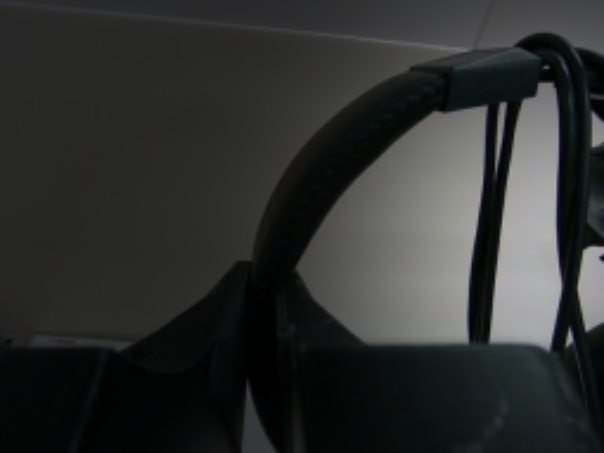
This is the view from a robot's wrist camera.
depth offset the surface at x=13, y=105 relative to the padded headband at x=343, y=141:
14.2 in
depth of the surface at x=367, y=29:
17.6 in
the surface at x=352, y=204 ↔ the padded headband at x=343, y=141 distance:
18.5 in
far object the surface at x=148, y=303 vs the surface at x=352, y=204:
the surface at x=148, y=303
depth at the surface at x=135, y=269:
25.3 in
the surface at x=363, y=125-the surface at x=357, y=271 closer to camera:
the surface at x=363, y=125
